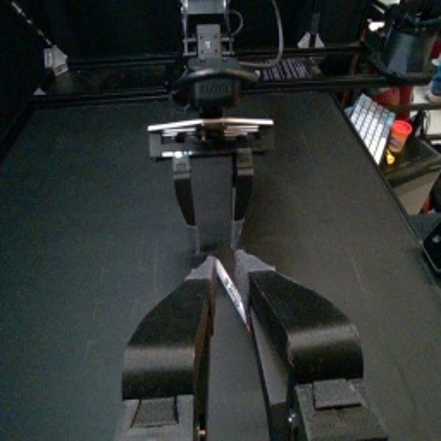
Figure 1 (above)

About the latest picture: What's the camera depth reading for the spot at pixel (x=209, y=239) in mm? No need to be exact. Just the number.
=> 398
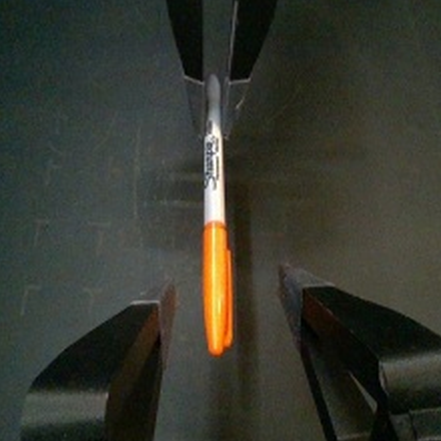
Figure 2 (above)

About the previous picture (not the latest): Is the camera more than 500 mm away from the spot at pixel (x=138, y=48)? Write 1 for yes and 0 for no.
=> 1
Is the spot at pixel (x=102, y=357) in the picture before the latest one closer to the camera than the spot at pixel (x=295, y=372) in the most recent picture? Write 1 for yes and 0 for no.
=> 0
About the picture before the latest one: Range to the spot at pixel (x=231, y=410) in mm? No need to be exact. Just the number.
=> 279
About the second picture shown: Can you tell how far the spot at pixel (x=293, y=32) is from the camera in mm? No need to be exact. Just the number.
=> 279
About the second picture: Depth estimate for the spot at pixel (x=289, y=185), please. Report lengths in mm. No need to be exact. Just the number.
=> 235
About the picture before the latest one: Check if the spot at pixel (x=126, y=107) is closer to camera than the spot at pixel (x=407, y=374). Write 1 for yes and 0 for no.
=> 0
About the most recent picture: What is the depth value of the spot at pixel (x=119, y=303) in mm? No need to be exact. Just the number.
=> 208
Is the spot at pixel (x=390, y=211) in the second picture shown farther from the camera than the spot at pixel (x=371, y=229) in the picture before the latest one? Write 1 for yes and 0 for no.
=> 0
